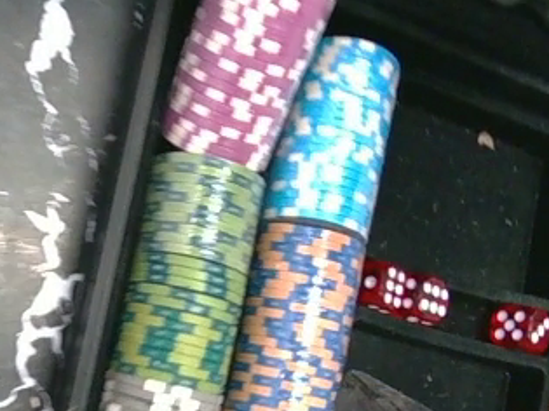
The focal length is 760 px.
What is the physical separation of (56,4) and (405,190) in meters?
0.159

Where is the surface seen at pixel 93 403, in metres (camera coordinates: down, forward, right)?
(0.064, 0.235, -0.058)

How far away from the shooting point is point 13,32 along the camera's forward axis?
0.271m

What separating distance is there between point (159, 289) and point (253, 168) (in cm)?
5.4

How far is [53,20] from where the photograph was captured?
27.9cm

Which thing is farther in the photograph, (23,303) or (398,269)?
(398,269)

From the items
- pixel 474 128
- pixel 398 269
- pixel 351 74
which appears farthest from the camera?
pixel 474 128

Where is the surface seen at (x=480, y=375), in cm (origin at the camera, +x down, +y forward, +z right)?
(7.3, 33.4, 8.6)

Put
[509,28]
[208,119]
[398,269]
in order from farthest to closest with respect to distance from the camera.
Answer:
[509,28] → [398,269] → [208,119]

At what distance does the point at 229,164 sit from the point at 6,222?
8.2 cm

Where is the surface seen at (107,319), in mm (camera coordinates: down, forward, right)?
(37, 241, -55)

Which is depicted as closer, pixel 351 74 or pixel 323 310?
pixel 323 310

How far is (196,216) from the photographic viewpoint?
0.243 meters

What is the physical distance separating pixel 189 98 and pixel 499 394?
18.9cm

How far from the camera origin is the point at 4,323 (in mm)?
252

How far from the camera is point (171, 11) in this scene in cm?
26.3

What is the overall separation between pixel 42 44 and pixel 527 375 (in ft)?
0.781

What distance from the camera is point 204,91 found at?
0.820ft

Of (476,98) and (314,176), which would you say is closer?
(314,176)

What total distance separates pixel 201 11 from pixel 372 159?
0.078m

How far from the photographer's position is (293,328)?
0.254 metres

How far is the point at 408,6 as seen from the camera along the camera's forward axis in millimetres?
305

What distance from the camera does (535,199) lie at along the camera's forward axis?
14.29 inches
